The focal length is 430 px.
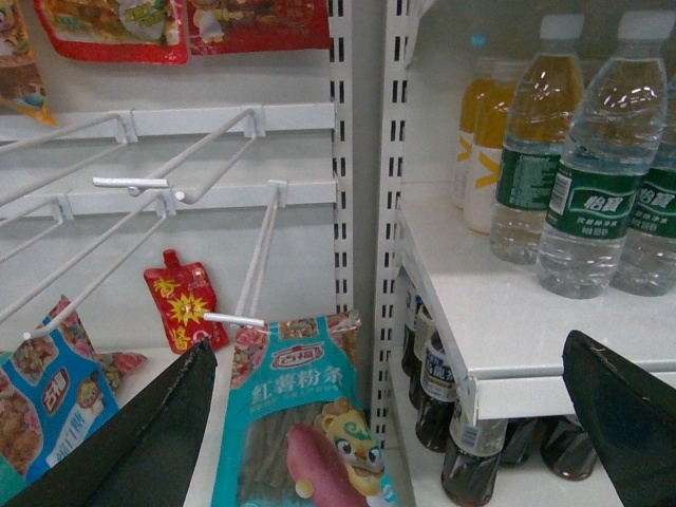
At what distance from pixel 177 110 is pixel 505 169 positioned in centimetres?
36.7

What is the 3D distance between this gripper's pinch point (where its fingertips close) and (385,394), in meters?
0.69

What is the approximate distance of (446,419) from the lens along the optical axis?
1.789ft

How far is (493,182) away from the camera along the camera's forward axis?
1.535 feet

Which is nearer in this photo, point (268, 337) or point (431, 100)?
point (431, 100)

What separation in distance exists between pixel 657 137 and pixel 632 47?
68mm

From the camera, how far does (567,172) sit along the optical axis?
343 millimetres

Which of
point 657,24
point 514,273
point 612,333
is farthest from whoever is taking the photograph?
point 514,273

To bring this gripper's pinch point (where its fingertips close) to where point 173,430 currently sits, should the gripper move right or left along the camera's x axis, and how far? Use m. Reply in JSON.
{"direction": "left", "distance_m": 0.041}

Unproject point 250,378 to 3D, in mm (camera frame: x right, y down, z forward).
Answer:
(-134, 156, 592)

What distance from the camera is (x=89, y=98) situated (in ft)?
1.60

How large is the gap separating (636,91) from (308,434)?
17.28 inches

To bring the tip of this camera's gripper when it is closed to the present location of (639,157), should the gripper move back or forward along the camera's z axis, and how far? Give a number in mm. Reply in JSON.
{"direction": "forward", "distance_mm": 216}

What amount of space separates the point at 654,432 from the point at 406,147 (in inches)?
20.79

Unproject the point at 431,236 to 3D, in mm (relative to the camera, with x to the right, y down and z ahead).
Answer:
(98, -35, 498)

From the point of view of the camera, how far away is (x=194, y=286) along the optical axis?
0.62m

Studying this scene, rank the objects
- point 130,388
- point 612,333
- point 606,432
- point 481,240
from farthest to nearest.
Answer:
point 130,388 > point 481,240 > point 612,333 > point 606,432

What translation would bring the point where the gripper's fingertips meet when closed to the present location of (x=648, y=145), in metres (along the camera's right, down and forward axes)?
(0.213, -0.112, 0.213)

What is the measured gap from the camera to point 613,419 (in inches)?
3.34

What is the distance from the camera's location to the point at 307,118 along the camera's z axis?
51.0 centimetres

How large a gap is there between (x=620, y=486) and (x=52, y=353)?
461mm

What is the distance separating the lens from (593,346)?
0.09 meters

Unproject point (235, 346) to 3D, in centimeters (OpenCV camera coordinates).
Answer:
(-18.0, 13.0, 68.3)

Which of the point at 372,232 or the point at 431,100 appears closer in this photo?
the point at 431,100

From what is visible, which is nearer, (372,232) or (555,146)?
(555,146)

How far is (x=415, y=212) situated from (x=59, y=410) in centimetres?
44.3

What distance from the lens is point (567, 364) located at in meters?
0.10
